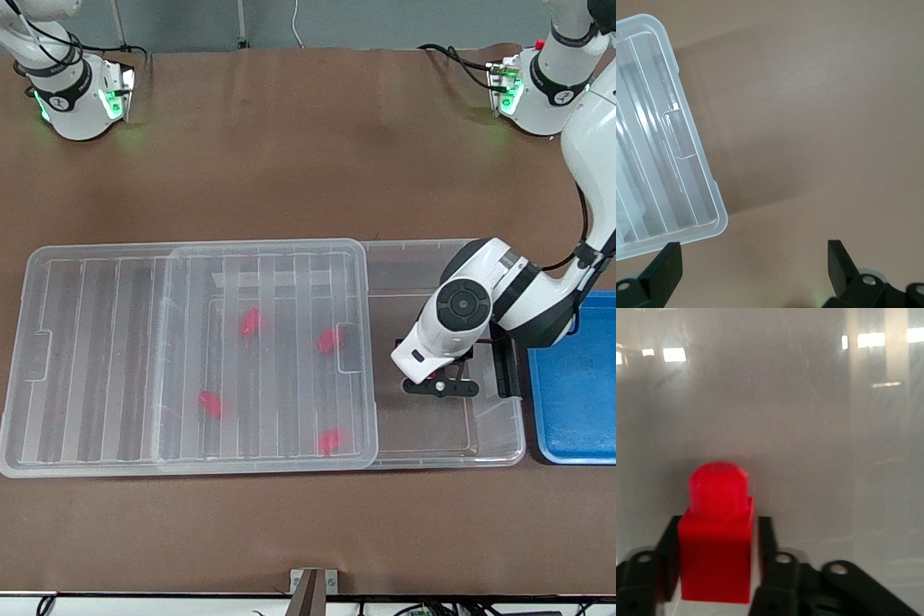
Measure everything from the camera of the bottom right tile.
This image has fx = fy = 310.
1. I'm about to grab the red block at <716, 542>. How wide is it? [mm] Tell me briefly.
I'd put it at 33 mm.
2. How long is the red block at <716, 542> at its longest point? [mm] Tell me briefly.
It measures roughly 62 mm.
